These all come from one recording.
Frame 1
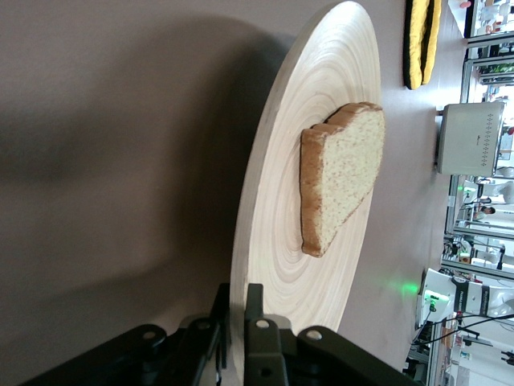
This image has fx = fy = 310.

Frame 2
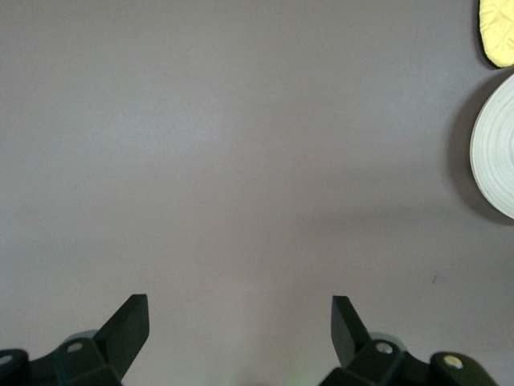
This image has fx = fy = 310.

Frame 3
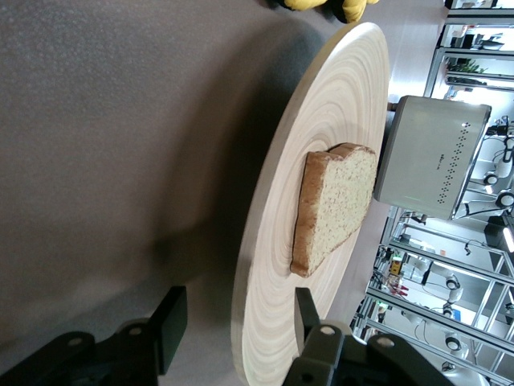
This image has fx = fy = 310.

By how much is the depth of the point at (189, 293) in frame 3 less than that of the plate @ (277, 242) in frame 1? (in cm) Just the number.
4.0

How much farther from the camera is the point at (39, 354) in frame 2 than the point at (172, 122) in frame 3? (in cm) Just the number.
55.1

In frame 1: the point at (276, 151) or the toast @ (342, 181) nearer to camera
point at (276, 151)

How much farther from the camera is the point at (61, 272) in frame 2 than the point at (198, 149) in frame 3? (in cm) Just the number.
49.8

